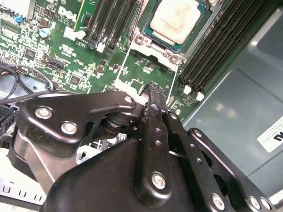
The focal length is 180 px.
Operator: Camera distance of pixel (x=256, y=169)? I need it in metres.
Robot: 0.138
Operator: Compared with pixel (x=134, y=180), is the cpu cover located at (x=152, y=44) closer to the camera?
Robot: No
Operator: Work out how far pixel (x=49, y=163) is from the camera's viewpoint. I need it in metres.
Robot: 0.062
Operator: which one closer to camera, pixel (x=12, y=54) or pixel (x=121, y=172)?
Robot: pixel (x=121, y=172)
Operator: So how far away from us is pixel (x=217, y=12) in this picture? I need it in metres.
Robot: 0.187
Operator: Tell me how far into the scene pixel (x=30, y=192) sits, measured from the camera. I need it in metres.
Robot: 0.219
